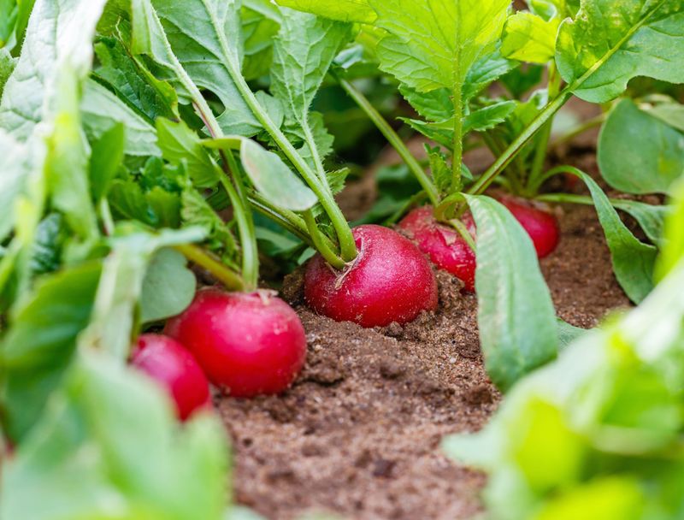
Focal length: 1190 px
(1) For my lab report, what is the width of the red radish located at (x=243, y=341)? Tell me briefly.
Solution: That'd be about 3.1 cm.
(2) Say which is nearer to the lens: the green leaf located at (x=510, y=296) or the green stem located at (x=301, y=168). Tell me briefly.
Solution: Going with the green leaf.
(3) depth from camera for the red radish located at (x=243, y=341)
Tell me briefly.
Solution: About 27.2 cm.
